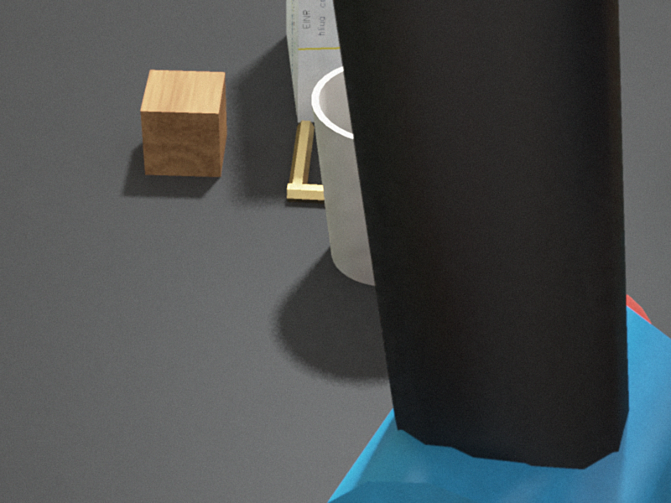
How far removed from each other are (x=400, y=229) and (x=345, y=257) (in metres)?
0.339

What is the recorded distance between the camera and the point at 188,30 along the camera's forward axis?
84.9 cm

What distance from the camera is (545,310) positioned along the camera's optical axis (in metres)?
0.328

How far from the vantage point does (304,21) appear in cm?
73.3

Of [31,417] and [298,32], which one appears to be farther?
[298,32]

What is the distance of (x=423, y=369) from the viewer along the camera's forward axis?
0.346 meters

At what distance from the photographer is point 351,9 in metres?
0.300

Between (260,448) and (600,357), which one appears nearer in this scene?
(600,357)

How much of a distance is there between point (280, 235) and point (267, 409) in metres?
0.121

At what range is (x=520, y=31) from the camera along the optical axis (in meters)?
0.288

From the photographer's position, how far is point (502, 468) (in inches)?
13.80

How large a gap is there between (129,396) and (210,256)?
101 mm

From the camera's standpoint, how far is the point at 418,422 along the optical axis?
35.9 centimetres

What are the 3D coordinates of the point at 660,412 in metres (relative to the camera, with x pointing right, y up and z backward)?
(0.089, -0.044, -0.388)

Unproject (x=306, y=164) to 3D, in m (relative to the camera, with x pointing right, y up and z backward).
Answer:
(-0.015, 0.045, -0.731)

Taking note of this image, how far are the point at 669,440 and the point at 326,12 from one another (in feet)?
1.306

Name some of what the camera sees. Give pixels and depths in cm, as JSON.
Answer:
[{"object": "hex key", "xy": [302, 168], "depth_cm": 72.5}]

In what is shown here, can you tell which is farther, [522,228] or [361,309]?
[361,309]
